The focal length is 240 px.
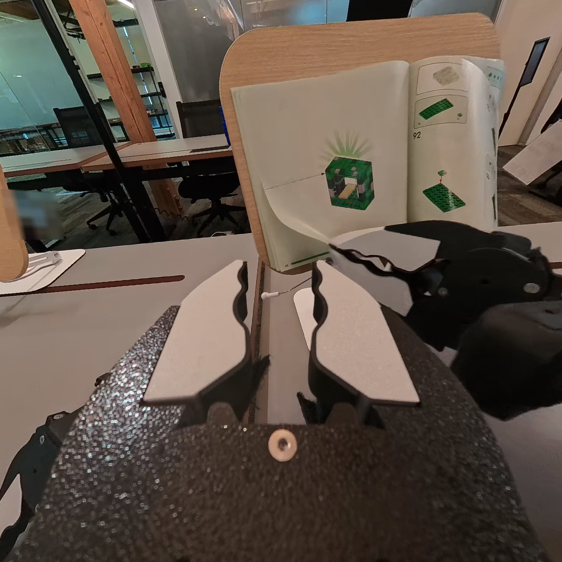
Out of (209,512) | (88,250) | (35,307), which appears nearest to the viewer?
(209,512)

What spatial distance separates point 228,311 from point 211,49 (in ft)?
12.956

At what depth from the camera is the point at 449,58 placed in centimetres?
24.0

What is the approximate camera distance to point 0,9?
2637 millimetres

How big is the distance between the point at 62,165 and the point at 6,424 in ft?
5.985

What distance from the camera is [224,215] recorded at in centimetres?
219.3

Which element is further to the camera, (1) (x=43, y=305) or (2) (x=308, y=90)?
(1) (x=43, y=305)

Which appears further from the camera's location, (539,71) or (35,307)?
(539,71)

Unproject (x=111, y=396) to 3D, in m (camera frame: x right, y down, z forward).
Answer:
(-0.044, 0.030, 0.062)

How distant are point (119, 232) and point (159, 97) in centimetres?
204.3

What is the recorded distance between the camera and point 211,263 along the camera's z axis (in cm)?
52.2

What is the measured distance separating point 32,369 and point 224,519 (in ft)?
1.587

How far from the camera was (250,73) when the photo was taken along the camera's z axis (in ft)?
0.703

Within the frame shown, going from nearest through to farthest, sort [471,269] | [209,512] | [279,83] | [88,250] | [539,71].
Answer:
[209,512], [471,269], [279,83], [88,250], [539,71]

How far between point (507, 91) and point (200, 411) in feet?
16.100

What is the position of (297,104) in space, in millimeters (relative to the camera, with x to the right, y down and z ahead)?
(15, -172, 231)

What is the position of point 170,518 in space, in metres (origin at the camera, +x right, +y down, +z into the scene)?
(-0.019, 0.040, 0.040)

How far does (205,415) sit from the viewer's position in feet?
0.214

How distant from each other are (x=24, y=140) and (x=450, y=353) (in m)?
5.260

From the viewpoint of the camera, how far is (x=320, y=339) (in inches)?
3.12

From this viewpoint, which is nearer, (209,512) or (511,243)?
(209,512)

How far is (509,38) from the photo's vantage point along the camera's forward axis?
2804 mm

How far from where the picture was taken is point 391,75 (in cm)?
24.4
